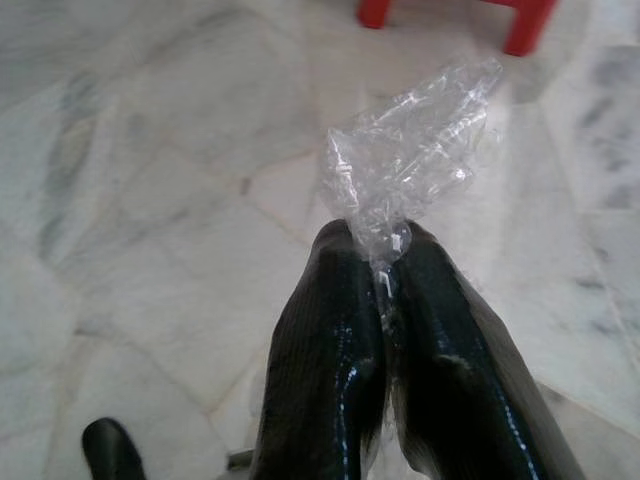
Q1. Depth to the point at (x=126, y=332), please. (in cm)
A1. 71.5 centimetres

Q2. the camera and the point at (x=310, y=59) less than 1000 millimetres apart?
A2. yep

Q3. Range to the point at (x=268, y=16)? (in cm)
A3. 86.7 centimetres

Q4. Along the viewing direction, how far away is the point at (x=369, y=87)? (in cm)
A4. 82.8 centimetres

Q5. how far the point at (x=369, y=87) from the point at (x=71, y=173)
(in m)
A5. 0.637 metres

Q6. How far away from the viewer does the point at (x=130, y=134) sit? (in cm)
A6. 83.0 centimetres

